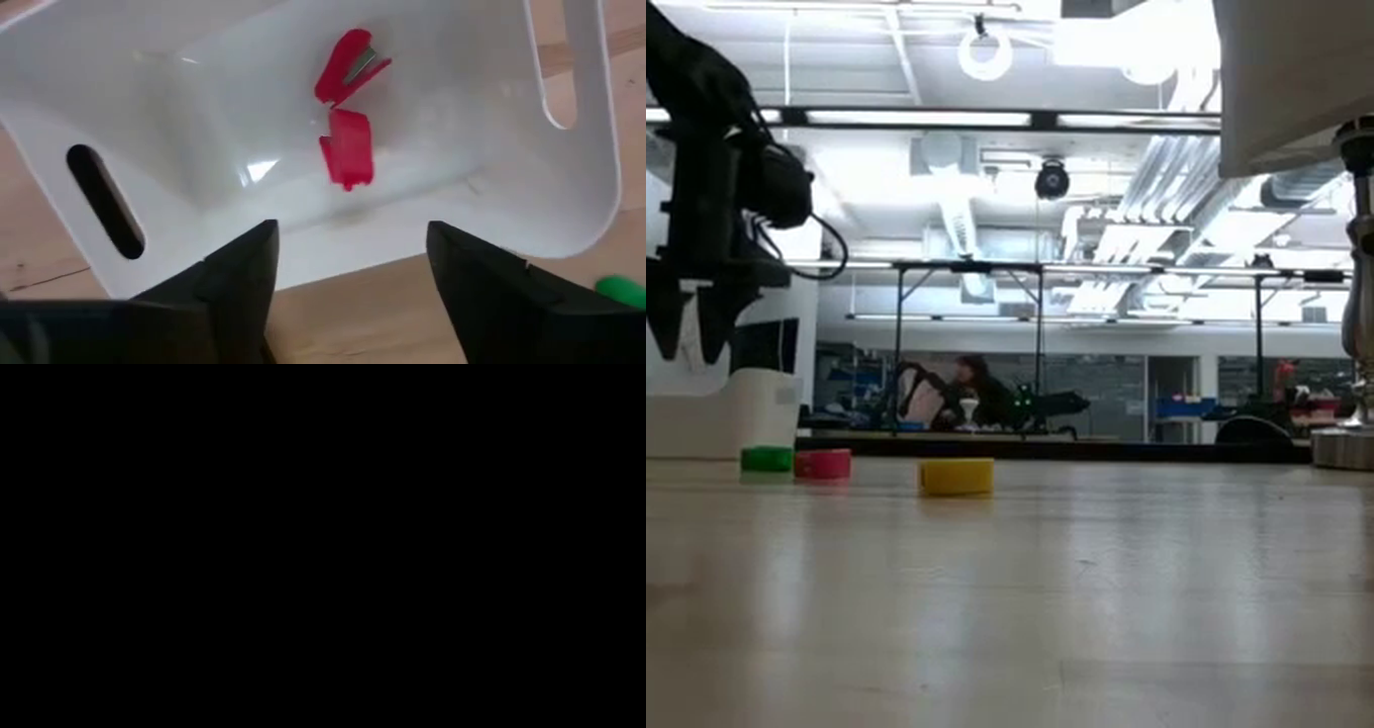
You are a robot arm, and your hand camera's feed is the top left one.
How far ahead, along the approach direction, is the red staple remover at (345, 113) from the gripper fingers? ~86mm
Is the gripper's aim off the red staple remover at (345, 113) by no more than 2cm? no
